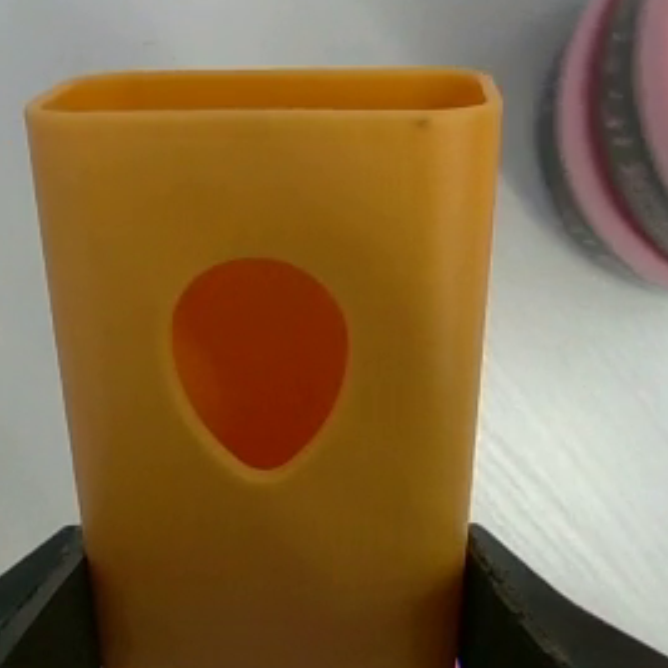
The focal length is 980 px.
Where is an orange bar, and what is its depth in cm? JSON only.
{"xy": [266, 238], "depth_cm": 10.7}
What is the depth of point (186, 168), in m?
0.10
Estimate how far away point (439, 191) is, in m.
0.10
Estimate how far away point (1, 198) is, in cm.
36.8
